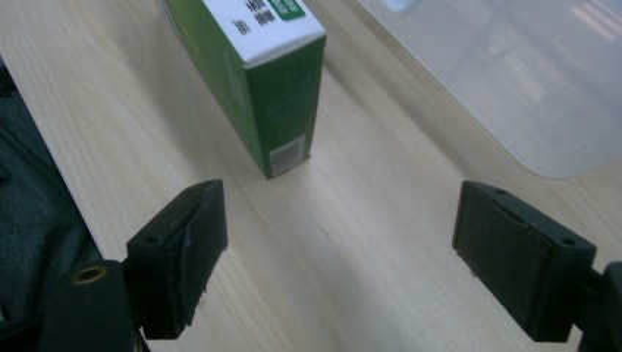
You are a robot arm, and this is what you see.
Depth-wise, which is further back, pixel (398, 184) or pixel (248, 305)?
pixel (398, 184)
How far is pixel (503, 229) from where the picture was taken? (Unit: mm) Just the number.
78
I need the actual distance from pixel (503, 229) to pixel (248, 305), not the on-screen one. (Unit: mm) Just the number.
116
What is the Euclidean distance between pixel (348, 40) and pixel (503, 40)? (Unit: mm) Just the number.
116
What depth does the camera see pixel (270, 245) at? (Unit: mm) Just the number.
161
